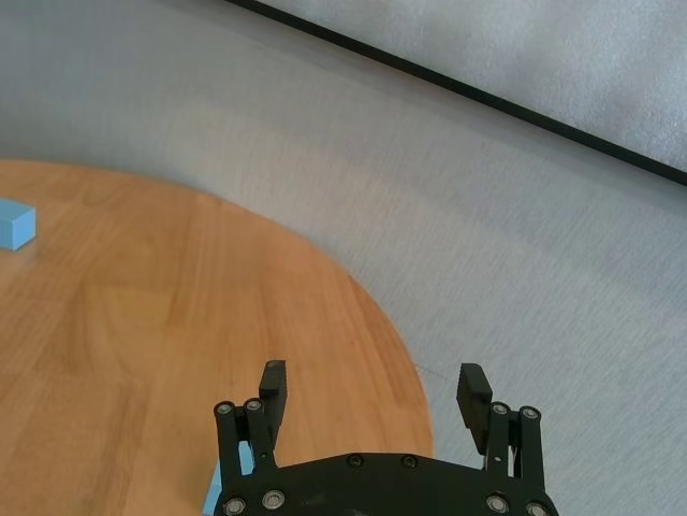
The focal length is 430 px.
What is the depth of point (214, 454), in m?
0.270
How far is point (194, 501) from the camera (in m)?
0.241
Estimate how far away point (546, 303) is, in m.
0.530
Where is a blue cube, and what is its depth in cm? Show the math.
Pixel: (17, 217)
Edge pixels: (18, 202), (18, 248)
Size in the image = 248 − 202 = 46 px
Real size ≈ 4.1 cm
Distance = focal length × real size ÷ size in the image = 430 × 4.1 ÷ 46 = 38.3 cm
